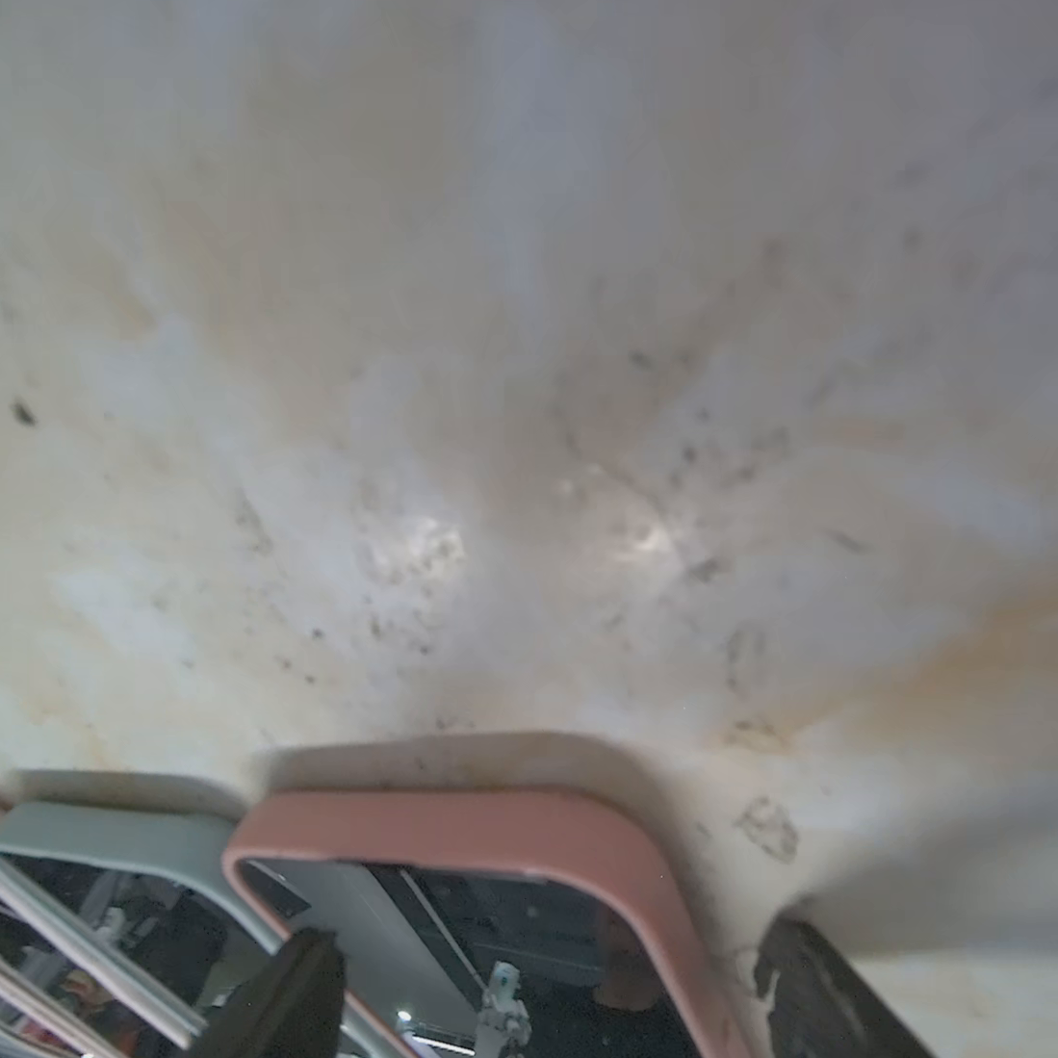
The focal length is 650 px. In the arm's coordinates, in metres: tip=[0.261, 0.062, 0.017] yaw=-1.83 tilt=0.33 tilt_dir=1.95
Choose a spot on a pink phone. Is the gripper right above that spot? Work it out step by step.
Pink phone: pixel (444, 823)
Where the gripper would land: (560, 933)
Error right in the image: about -0.018 m
Error up in the image: about 0.016 m
Image right, in the arm's axes = (cos(yaw), sin(yaw)) = (cos(-1.83), sin(-1.83)) = (-0.256, -0.967)
Image up, in the arm's axes = (-sin(yaw), cos(yaw)) = (0.967, -0.256)
Move = error right * image right + error up * image up = -0.018 * (-0.256, -0.967) + 0.016 * (0.967, -0.256) = (0.020, 0.013) m
Target = tip + move = (0.261, 0.062) + (0.020, 0.013) = (0.281, 0.075) m
Length of the move = sqrt(0.020^2 + 0.013^2) = 0.024 m
Lined up (within 0.02 m)? 0.024 >= 0.02, so no
